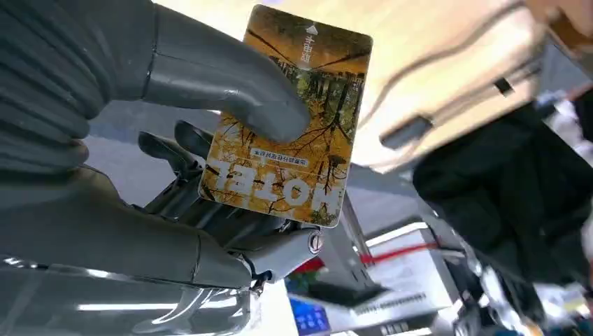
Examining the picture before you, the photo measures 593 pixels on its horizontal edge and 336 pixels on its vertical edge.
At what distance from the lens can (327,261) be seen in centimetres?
138.8

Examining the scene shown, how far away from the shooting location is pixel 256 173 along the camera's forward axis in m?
0.12

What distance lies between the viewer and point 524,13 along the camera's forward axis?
11.70 inches

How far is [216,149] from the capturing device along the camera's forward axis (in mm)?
123
